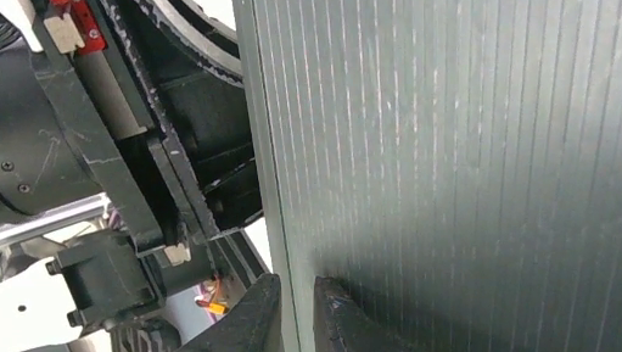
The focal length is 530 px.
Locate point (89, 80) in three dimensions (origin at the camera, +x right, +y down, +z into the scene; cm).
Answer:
(-6.1, -2.6, 14.8)

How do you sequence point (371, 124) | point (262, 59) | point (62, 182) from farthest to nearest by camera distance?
point (62, 182), point (262, 59), point (371, 124)

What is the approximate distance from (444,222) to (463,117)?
0.063ft

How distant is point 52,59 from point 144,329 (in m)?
0.596

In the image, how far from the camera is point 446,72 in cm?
7.5

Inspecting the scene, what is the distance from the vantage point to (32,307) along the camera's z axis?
426 millimetres

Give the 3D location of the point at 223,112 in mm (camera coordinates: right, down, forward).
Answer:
(-29, -21, 179)

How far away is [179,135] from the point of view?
172mm

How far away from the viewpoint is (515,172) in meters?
0.070

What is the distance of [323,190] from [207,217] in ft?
0.243

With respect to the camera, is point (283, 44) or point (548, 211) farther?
point (283, 44)

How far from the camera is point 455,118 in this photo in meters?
0.076

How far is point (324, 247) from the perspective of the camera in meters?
0.133

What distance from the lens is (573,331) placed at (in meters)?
0.069

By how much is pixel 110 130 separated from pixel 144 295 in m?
0.348

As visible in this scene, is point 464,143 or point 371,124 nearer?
point 464,143

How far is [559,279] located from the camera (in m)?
0.069

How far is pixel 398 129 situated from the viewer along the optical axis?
8.9 centimetres

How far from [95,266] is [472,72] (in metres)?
0.445

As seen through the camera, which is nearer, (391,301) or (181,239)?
(391,301)

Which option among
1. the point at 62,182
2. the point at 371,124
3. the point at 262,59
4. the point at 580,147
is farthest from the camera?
the point at 62,182

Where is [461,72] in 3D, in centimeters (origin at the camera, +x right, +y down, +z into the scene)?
(2.0, -1.4, 7.2)

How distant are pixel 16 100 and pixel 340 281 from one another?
0.356ft
